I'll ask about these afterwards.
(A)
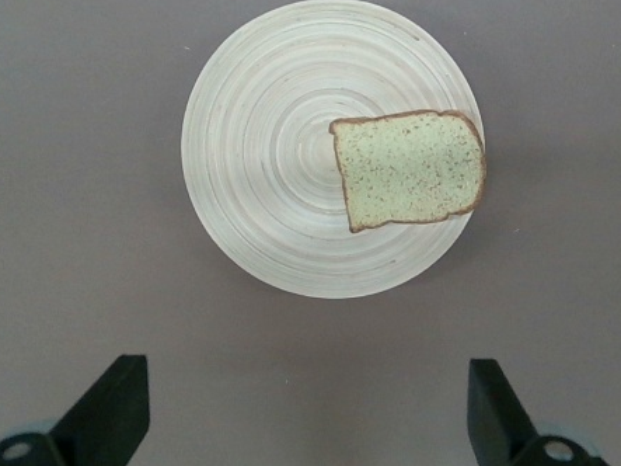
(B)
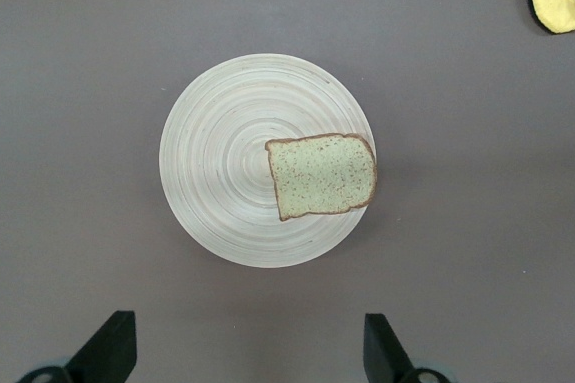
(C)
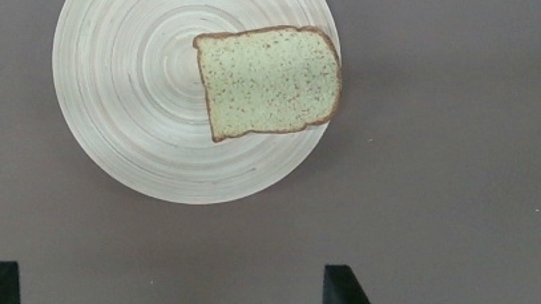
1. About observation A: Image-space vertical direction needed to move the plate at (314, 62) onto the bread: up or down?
down
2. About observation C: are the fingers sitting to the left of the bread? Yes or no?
yes
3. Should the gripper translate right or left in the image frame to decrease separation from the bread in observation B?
right
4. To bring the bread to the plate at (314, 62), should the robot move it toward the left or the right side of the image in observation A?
left
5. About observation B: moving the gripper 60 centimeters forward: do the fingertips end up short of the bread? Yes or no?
no
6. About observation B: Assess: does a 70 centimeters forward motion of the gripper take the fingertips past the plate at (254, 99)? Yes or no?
yes
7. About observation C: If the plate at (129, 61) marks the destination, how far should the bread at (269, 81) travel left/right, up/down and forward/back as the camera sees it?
14.6 centimeters left, 2.1 centimeters up, 3.2 centimeters forward
